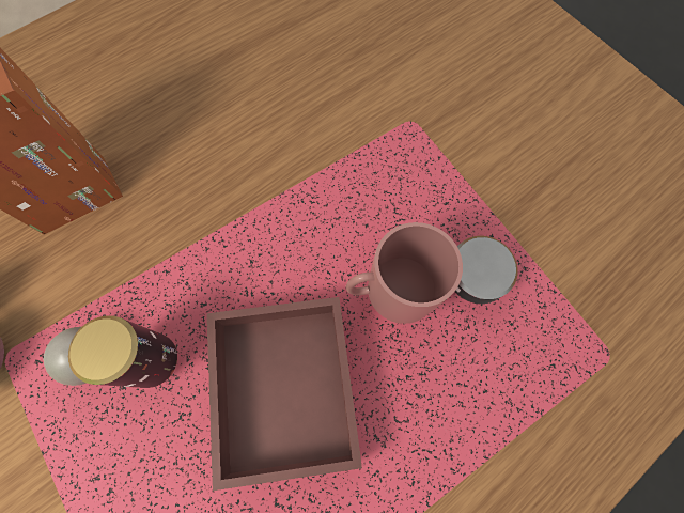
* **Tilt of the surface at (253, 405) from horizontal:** 0°
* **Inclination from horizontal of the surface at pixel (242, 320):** 86°
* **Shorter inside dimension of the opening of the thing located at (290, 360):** 137 mm
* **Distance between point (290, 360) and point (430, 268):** 214 mm
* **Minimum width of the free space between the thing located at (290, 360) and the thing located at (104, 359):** 50 mm
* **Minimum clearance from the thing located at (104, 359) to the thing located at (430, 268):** 218 mm
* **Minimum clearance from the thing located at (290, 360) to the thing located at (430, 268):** 12 mm
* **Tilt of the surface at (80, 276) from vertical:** 90°
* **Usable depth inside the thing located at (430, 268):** 108 mm
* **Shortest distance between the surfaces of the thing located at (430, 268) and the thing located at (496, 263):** 14 mm
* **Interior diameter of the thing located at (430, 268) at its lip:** 87 mm
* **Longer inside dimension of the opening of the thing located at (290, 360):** 167 mm
